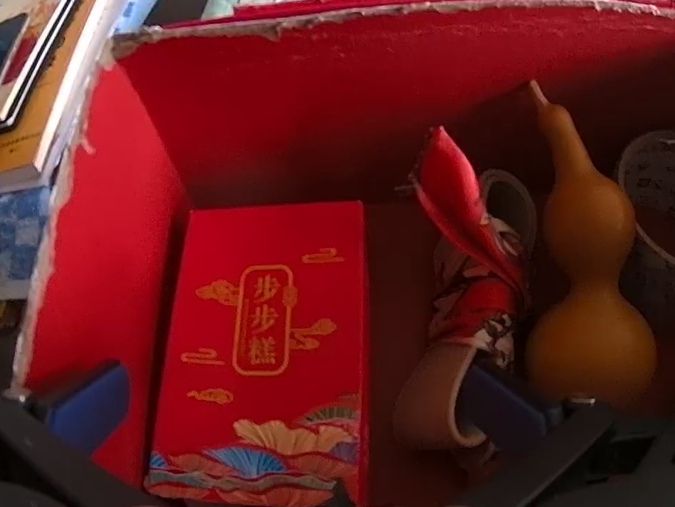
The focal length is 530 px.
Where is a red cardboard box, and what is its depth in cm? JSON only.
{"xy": [261, 394], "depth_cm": 19.5}
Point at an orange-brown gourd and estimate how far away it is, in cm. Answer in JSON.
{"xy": [594, 346], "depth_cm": 18.0}
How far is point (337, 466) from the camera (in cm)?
17.6
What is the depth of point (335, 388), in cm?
19.2
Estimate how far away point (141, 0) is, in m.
0.463
